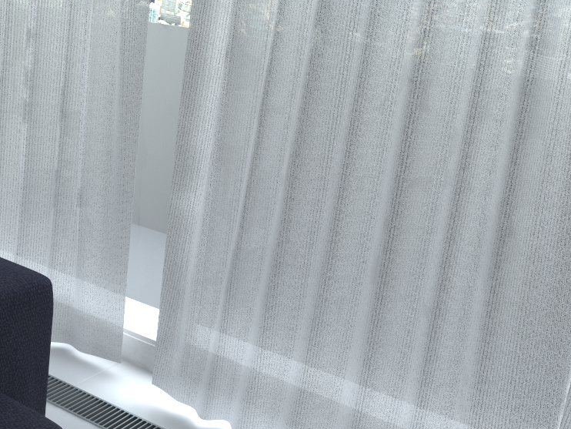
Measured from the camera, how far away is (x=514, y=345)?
1570 millimetres

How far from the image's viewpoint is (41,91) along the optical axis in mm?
2185

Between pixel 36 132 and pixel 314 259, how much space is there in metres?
1.06

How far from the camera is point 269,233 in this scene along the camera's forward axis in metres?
1.86

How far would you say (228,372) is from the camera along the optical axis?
1.97m

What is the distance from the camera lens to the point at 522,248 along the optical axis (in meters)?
1.52

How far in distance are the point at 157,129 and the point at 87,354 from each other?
804 millimetres

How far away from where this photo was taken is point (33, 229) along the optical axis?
7.56 feet

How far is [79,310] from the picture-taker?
7.35 feet

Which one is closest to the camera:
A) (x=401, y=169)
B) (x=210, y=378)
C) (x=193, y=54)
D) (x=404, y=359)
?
(x=401, y=169)

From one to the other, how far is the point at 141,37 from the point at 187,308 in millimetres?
800

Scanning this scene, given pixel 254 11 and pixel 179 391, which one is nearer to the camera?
pixel 254 11

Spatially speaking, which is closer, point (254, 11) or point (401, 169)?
point (401, 169)

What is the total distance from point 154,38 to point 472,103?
105 centimetres

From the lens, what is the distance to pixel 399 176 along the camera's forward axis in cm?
158

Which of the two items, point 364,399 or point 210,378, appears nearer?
point 364,399

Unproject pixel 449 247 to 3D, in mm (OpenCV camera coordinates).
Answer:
(377, 76, 1576)

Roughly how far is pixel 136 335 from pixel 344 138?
1.05m

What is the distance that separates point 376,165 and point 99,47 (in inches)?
37.4

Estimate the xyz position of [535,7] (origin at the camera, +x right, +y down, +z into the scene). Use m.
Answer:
(0.52, -0.43, 1.38)

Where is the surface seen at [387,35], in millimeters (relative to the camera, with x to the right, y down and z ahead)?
(242, -426, 1595)

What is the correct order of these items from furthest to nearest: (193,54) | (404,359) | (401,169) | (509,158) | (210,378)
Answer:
1. (210,378)
2. (193,54)
3. (404,359)
4. (401,169)
5. (509,158)

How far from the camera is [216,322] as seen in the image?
6.44 ft
